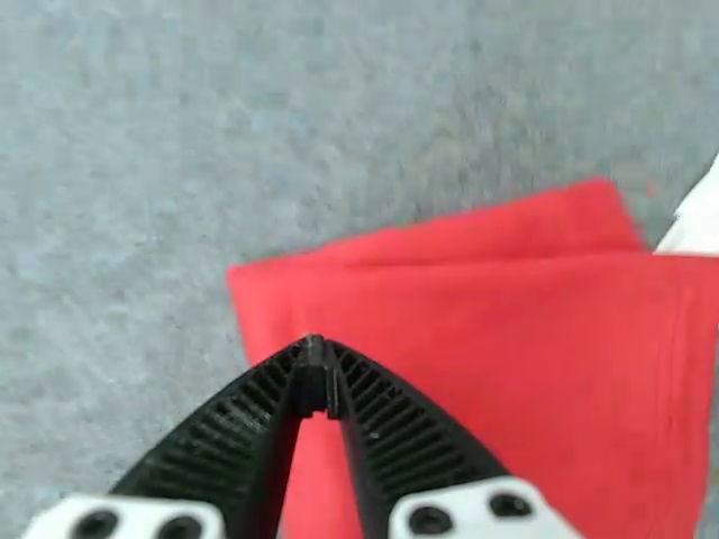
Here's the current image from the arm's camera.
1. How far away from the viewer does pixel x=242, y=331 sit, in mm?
Maybe 202 millimetres.
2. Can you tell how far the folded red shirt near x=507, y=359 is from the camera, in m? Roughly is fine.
The depth is 0.20 metres.
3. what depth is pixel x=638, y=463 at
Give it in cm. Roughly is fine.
Close to 21 centimetres.
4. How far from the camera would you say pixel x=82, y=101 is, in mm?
Close to 196 millimetres.
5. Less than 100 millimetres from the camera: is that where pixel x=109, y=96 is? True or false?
False.
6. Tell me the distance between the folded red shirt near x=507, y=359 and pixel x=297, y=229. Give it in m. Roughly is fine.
roughly 0.10 metres
